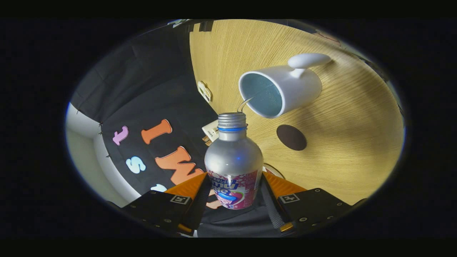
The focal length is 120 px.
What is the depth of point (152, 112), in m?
0.66
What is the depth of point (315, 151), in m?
0.18
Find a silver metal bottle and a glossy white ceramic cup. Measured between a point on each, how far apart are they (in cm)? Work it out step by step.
Silver metal bottle: pixel (233, 160), depth ≈ 10.0 cm
Glossy white ceramic cup: pixel (285, 89), depth ≈ 8.2 cm
Offset across the image ≈ 8.1 cm
Depth offset = 10.0 - 8.2 = 1.8 cm
Total distance = √(offset across the image² + depth offset²) = √(8.1² + 1.8²) = 8.3 cm
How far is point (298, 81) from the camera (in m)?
0.08
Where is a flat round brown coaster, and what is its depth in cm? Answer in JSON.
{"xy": [292, 137], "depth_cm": 22.1}
